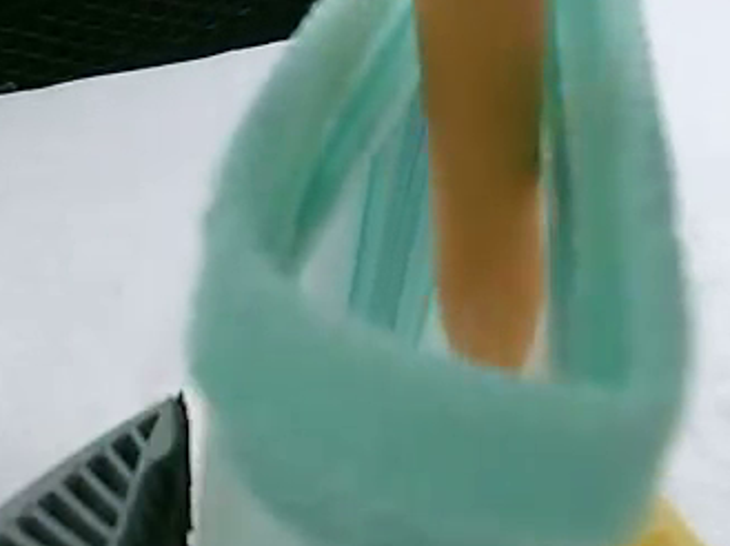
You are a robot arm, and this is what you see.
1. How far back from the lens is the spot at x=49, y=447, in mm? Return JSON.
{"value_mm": 313}
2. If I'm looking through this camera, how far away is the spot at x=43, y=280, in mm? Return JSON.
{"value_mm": 371}
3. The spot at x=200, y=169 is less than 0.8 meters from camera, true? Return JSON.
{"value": true}
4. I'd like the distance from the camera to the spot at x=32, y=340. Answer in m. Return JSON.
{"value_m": 0.348}
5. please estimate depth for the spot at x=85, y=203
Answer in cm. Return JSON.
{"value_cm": 40.5}
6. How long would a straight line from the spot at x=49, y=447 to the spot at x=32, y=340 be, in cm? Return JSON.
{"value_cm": 5.0}
